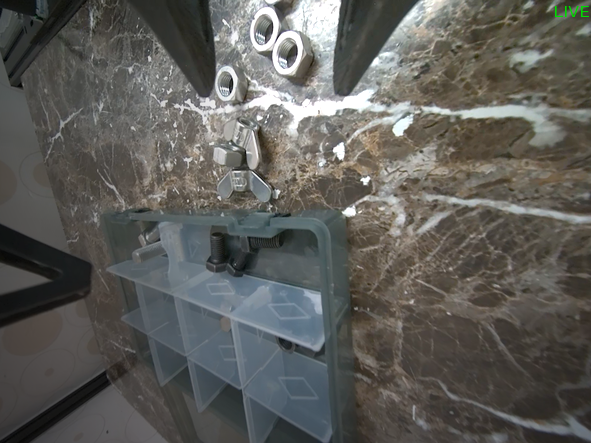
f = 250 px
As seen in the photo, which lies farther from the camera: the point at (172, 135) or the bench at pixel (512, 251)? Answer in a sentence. When the point at (172, 135) and the bench at pixel (512, 251) are compared by camera distance, the farther is the point at (172, 135).
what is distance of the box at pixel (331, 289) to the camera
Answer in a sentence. Along the camera's viewing axis, the box at pixel (331, 289) is 0.146m out.
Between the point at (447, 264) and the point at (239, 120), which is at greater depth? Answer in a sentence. Between the point at (239, 120) and the point at (447, 264), the one that lies farther from the camera is the point at (239, 120).
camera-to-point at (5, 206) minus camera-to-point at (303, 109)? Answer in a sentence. From the viewpoint, the point at (5, 206) is farther than the point at (303, 109) by approximately 0.318m.
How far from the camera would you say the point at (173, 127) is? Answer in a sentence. The range from the camera to the point at (173, 127) is 0.252m.
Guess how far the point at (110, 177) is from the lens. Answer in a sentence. The camera sees the point at (110, 177) at a depth of 0.350m.
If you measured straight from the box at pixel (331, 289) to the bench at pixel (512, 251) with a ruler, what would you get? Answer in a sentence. The segment joining the box at pixel (331, 289) and the bench at pixel (512, 251) has a length of 0.095m.
